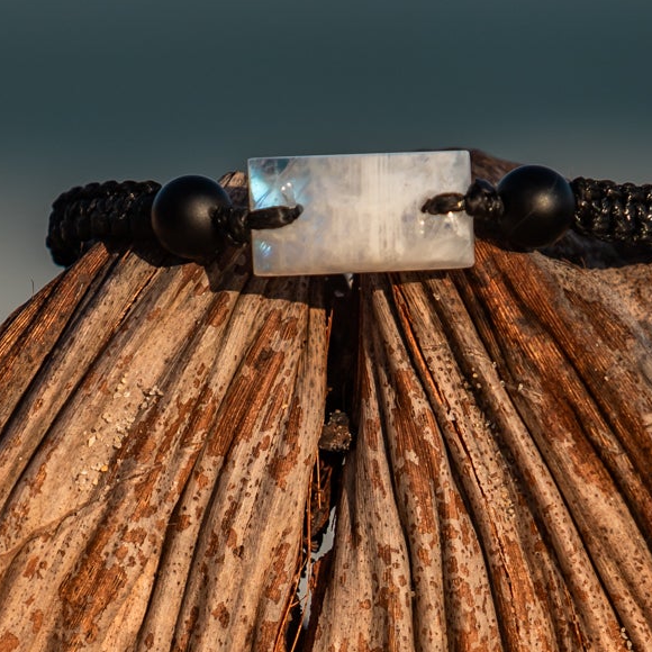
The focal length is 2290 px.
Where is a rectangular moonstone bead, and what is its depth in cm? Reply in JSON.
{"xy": [360, 214], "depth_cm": 23.0}
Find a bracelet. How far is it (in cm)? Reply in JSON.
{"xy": [376, 216], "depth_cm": 23.0}
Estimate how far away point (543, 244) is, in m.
0.237
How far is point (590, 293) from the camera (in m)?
0.240
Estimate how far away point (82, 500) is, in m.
0.231
